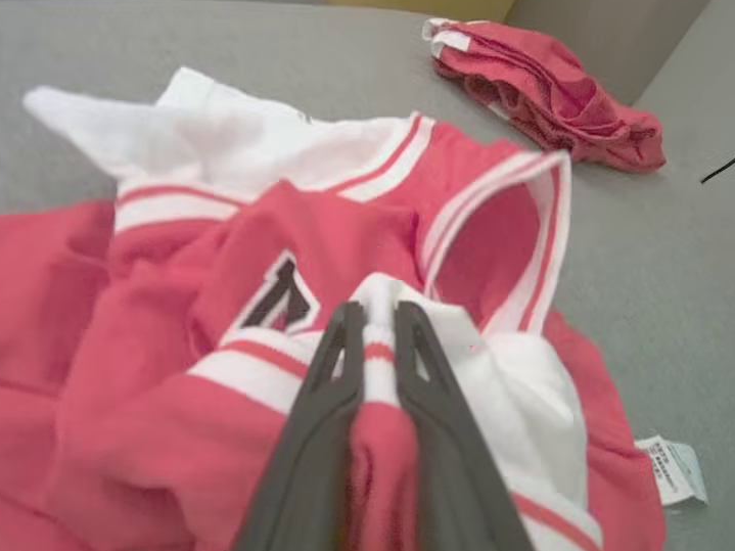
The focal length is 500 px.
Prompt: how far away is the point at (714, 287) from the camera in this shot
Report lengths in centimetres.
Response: Roughly 31.4 cm.

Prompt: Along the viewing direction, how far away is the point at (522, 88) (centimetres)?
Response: Maybe 32.0 cm.

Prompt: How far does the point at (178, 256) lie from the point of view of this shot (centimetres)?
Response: The depth is 13.8 cm.

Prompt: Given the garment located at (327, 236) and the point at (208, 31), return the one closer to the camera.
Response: That's the garment located at (327, 236).

